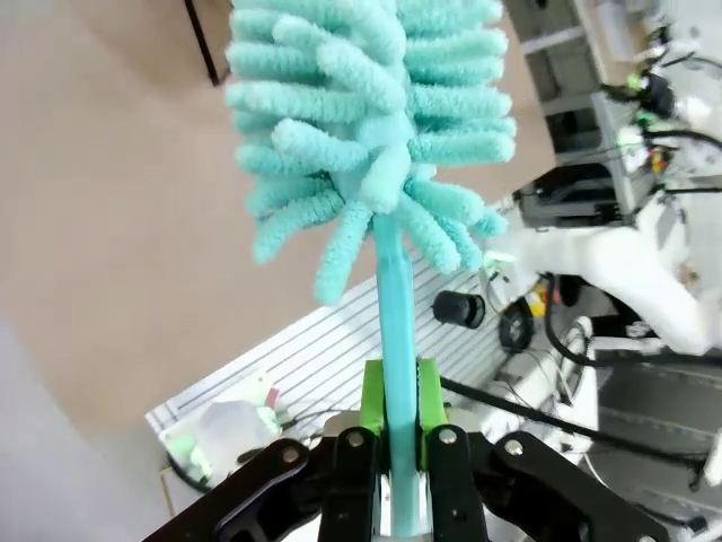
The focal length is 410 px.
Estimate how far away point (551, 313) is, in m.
0.842
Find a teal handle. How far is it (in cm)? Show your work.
Pixel: (402, 407)
Edge pixels: (383, 376), (415, 374)
Span in pixels = sqrt((415 - 383)^2 + (376 - 374)^2) = 32 px
Actual span: about 1.0 cm
Distance = focal length * actual span / span in pixels = 410 * 1.0 / 32 = 12.8 cm
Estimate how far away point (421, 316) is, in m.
0.957
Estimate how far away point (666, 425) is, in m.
2.465
